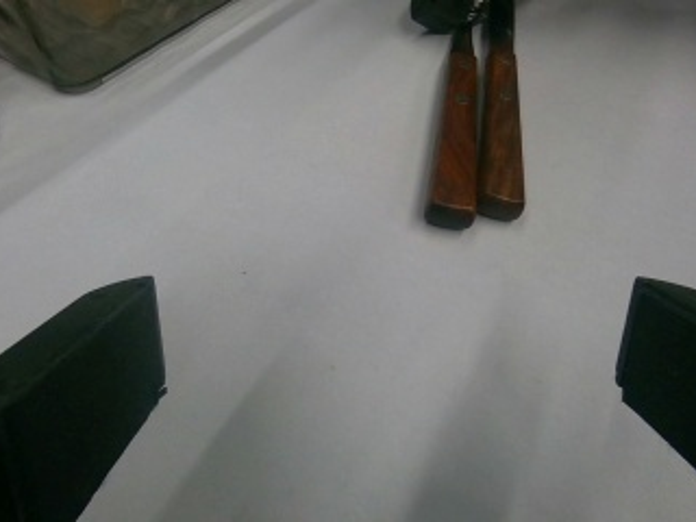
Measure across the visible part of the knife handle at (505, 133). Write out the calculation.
Physical span: about 1.4 cm
Opposite edges: (483, 133), (520, 133)
Span in the image = 520 - 483 = 37 px
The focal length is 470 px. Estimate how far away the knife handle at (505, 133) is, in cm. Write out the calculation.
Depth = focal length * physical span / span in the image = 470 * 1.4 / 37 = 17.8 cm
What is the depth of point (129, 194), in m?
0.160
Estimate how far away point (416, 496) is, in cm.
11.4
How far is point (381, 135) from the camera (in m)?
0.193
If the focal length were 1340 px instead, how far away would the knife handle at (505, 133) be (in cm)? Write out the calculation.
Depth = focal length * physical span / span in the image = 1340 * 1.4 / 37 = 50.7 cm
